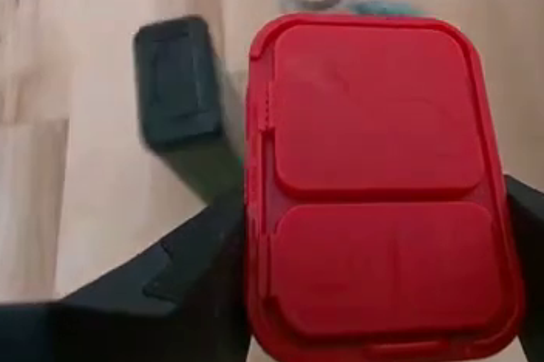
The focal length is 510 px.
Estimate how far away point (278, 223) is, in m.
0.082
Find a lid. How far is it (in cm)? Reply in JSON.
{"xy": [387, 283], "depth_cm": 8.1}
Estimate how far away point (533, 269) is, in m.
0.085
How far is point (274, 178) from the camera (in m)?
0.088
